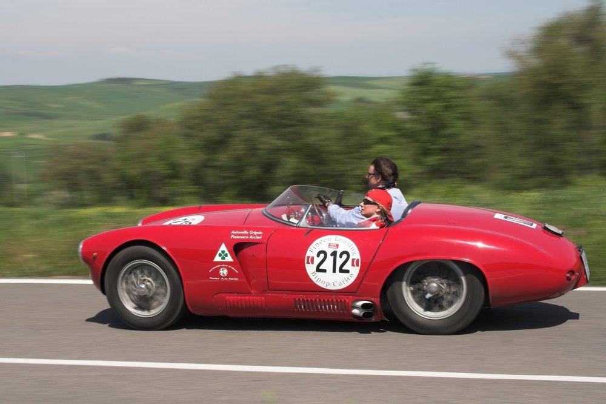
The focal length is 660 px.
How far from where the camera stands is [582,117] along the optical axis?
47.1 feet

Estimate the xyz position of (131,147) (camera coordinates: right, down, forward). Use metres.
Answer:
(-4.30, -1.36, 16.58)

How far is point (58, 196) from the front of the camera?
52.9 ft

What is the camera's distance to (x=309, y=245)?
502cm

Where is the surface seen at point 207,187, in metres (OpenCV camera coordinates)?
(-2.10, -0.31, 14.60)

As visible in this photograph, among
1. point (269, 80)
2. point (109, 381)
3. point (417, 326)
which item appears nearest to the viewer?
point (109, 381)

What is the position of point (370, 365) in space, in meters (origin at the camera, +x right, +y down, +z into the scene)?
(0.44, 1.07, 4.34)

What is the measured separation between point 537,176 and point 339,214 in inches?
410

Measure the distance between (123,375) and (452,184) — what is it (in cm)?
1193

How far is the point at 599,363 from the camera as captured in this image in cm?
427

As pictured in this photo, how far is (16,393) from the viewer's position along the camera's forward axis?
13.1 feet

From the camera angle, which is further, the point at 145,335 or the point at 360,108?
the point at 360,108

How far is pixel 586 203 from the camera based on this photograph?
31.7 ft

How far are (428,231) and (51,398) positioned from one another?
111 inches

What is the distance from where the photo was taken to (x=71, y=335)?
521 centimetres

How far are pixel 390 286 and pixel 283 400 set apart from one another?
1.52 meters

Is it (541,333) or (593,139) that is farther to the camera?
(593,139)

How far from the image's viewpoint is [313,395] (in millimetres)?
3840

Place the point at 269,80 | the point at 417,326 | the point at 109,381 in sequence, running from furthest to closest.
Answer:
the point at 269,80 → the point at 417,326 → the point at 109,381

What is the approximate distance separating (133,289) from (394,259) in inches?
82.9

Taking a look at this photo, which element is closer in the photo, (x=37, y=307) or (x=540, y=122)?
(x=37, y=307)

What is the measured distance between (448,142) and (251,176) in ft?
16.5

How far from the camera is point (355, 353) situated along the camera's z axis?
458cm
